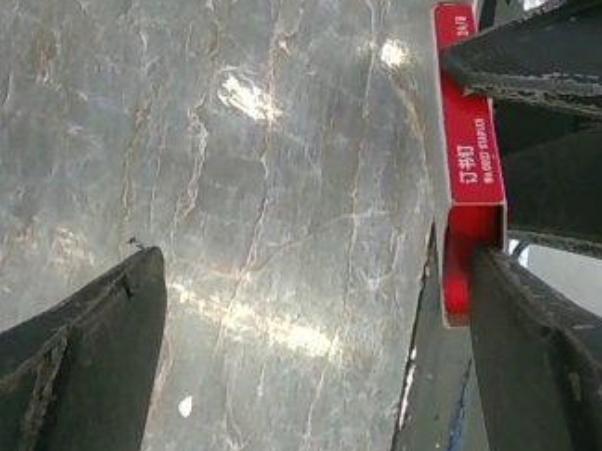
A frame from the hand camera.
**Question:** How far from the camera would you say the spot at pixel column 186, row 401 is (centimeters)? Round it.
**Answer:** That's 28 cm.

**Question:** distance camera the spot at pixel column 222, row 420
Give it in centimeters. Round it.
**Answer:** The spot at pixel column 222, row 420 sits about 30 cm away.

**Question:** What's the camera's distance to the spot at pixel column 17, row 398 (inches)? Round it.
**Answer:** 3 in or so.

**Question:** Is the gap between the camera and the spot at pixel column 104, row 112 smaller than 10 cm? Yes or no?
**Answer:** no

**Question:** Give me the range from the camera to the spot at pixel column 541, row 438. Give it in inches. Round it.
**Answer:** Depth: 4 in.

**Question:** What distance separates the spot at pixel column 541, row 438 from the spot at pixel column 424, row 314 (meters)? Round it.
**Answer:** Around 0.32 m, point to point.

